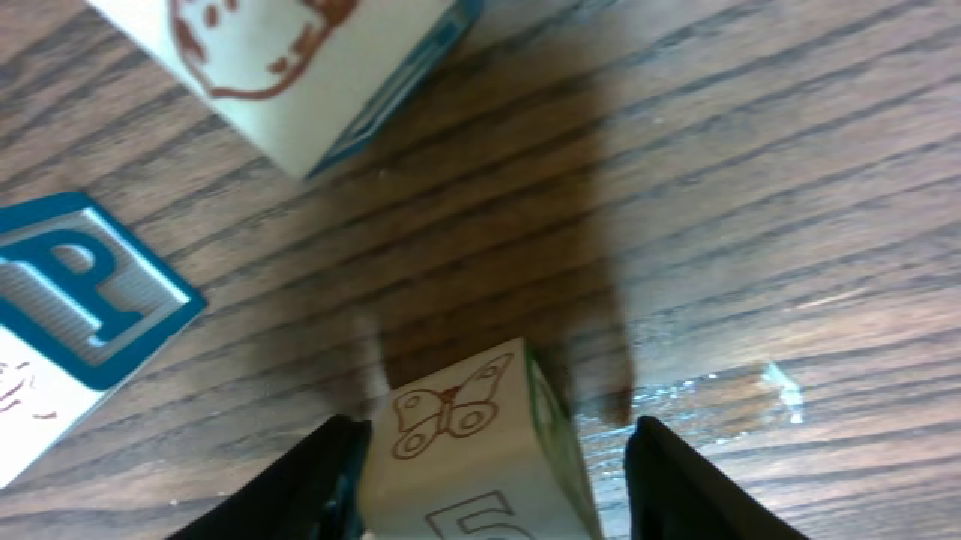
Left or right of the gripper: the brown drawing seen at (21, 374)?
Going by the photo, left.
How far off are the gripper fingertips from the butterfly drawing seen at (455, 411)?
1.5cm.
